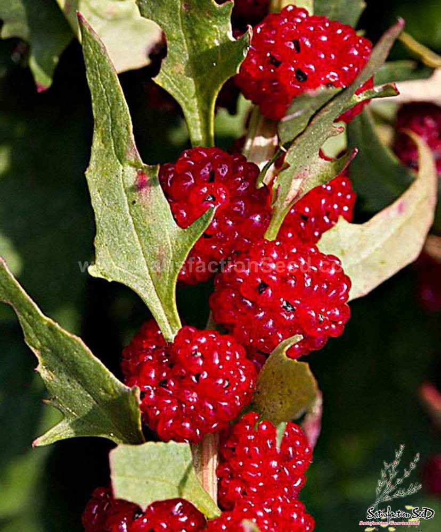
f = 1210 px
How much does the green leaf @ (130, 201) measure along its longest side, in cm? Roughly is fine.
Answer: Taking its longest dimension, the green leaf @ (130, 201) measures about 3cm.
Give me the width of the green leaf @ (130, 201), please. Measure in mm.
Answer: The width of the green leaf @ (130, 201) is 11mm.
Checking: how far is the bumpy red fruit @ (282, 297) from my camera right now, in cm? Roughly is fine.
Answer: Along the camera's viewing axis, the bumpy red fruit @ (282, 297) is 11cm out.
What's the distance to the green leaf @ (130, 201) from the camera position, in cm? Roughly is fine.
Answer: Measured from the camera, the green leaf @ (130, 201) is 11cm away.
